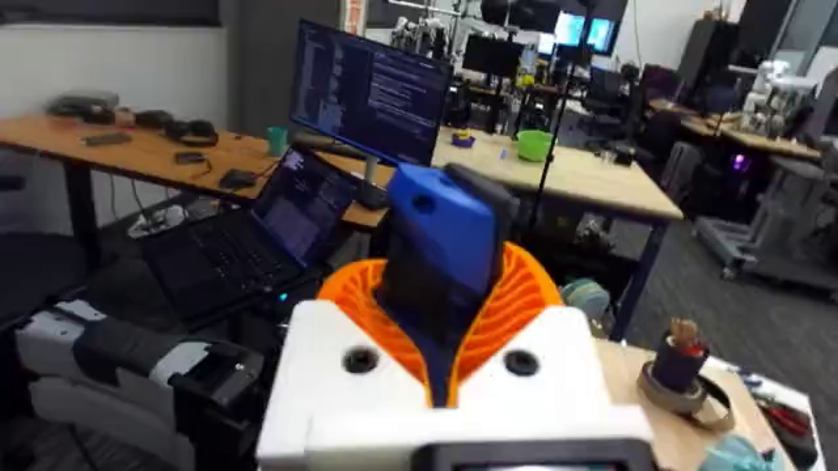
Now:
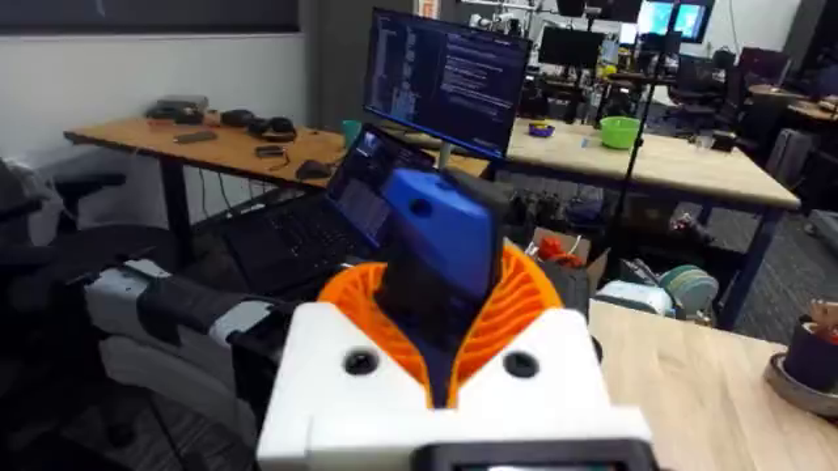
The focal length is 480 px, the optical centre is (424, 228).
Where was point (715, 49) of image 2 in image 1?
[622, 62]
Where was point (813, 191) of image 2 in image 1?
[699, 200]
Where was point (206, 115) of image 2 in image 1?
[117, 115]
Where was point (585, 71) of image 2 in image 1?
[506, 79]
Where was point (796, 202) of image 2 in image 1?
[681, 214]
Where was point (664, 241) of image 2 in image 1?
[572, 250]
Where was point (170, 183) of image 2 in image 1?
[75, 187]
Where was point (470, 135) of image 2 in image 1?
[395, 151]
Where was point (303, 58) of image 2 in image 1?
[223, 56]
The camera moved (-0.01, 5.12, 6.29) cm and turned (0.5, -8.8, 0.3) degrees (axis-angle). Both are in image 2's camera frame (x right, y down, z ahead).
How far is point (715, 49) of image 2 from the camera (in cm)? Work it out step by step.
In image 1: (622, 62)
Lens distortion: small
Without the rotation = (622, 62) rotated by (-0.5, 8.8, -0.3) degrees = (713, 52)
Parallax in y = 52 - 49 = 3 px, too small to triangulate
Estimated depth ≈ 567.7 cm
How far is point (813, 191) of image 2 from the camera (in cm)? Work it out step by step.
In image 1: (699, 200)
Lens distortion: small
Without the rotation = (699, 200) rotated by (-0.5, 8.8, -0.3) degrees = (807, 200)
Parallax in y = 200 - 191 = 9 px, too small to triangulate
Estimated depth ≈ 382.5 cm
